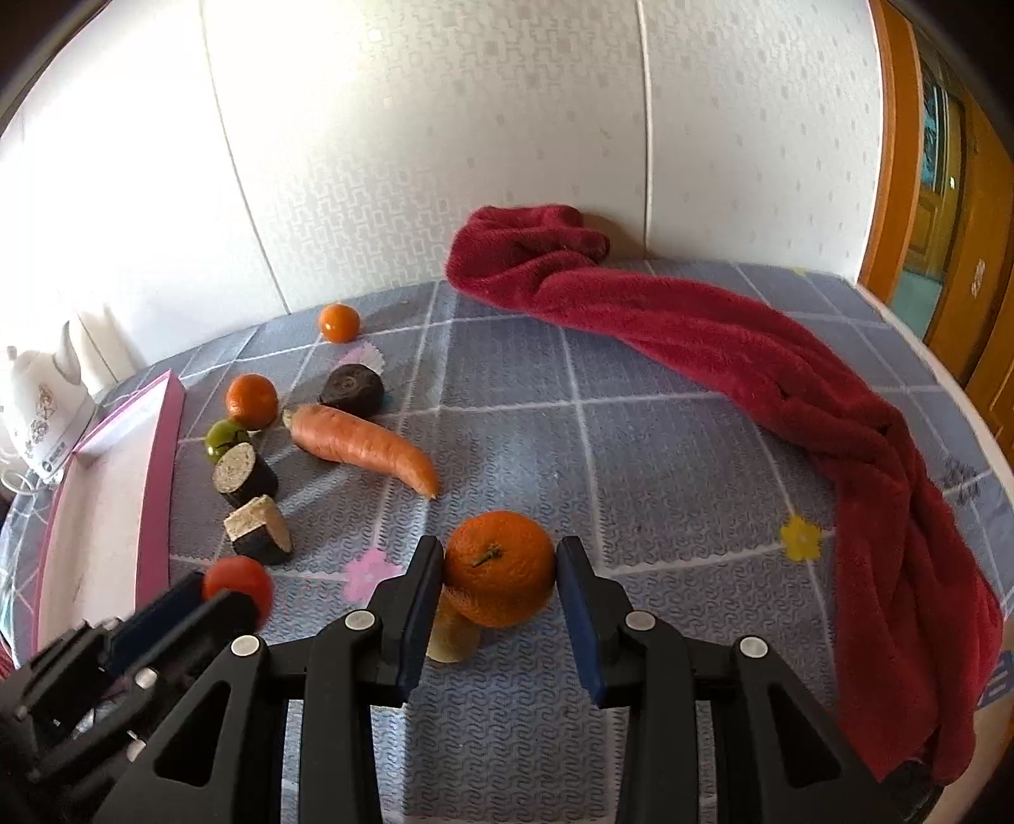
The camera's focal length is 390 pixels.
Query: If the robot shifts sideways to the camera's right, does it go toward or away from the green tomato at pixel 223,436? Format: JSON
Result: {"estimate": "away from"}
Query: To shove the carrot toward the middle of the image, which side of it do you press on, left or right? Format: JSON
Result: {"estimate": "left"}
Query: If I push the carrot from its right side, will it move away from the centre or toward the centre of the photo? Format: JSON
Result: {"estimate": "away from the centre"}
